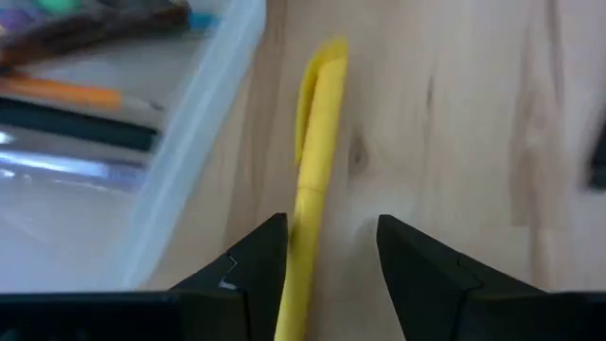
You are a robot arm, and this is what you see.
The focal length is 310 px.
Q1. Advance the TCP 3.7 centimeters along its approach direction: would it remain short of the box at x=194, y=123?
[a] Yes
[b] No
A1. b

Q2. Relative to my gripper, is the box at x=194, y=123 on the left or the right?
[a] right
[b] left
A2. b

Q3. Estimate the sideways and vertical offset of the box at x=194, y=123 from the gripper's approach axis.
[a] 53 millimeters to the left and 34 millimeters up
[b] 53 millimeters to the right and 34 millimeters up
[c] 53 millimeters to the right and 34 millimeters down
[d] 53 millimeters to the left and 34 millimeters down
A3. a

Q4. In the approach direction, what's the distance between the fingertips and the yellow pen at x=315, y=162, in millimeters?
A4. 9 millimeters

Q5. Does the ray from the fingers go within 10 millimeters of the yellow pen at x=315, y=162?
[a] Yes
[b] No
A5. b

